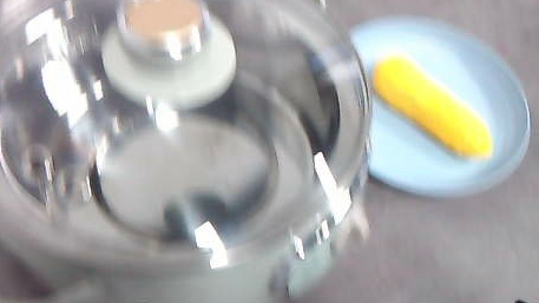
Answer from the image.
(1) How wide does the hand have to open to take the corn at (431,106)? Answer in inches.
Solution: 1.6in.
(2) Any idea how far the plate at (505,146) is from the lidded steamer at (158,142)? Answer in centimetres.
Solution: 30.2cm.
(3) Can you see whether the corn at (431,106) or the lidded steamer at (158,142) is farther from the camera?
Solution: The corn.
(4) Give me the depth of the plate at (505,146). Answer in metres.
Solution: 0.490m.
